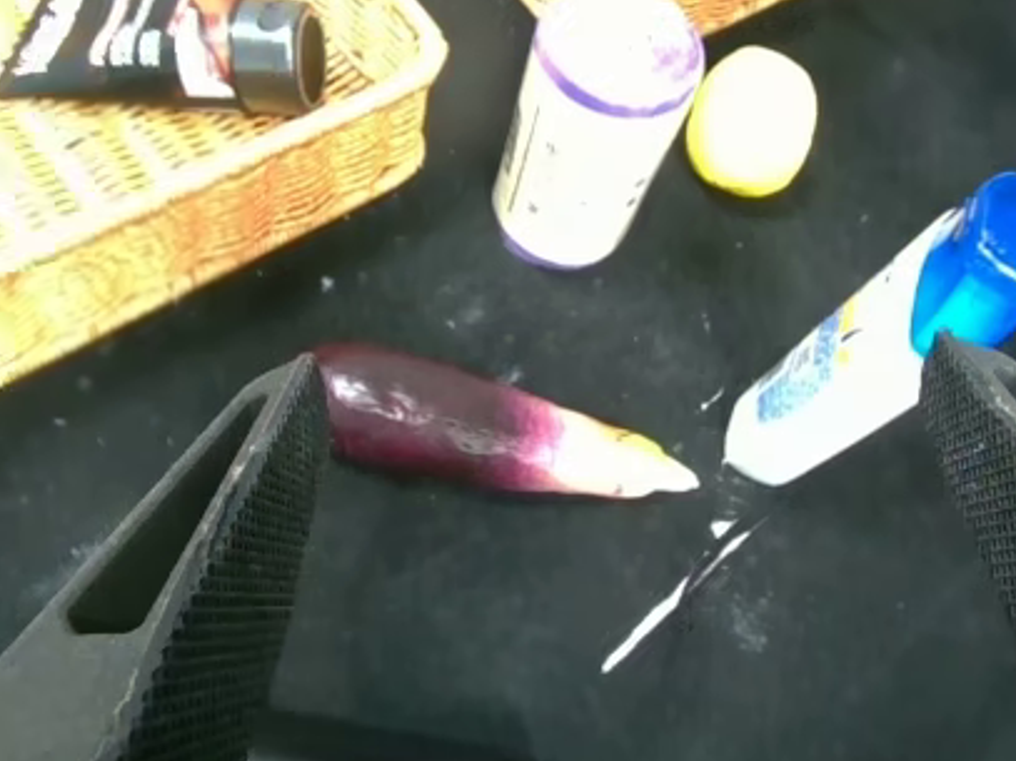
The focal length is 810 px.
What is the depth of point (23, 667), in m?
0.07
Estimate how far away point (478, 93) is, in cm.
41.8
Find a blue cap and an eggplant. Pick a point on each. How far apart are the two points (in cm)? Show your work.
Blue cap: pixel (992, 278), depth ≈ 22.8 cm
Eggplant: pixel (433, 422), depth ≈ 30.1 cm
Offset across the image ≈ 17.6 cm
Depth offset = 30.1 - 22.8 = 7.3 cm
Total distance = √(offset across the image² + depth offset²) = √(17.6² + 7.3²) = 19.1 cm
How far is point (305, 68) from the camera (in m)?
0.34
